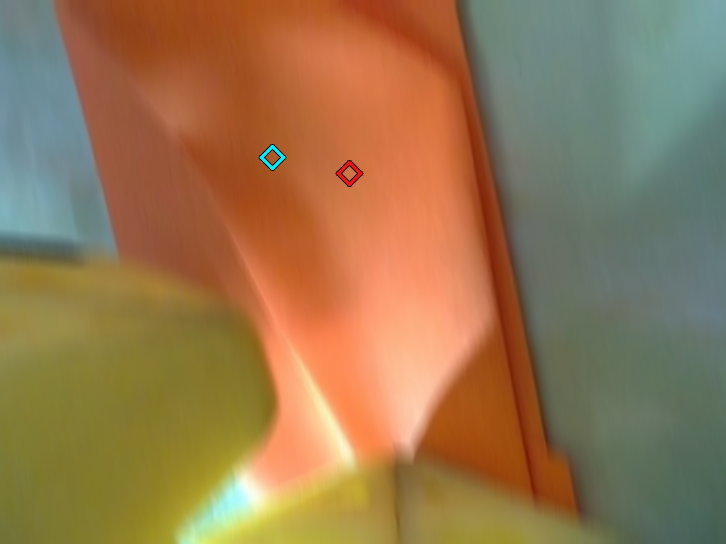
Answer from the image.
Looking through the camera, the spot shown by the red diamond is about 8.1 cm away.
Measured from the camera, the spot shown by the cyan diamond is 9.0 cm away.
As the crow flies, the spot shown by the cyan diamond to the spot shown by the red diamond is 1.4 cm.
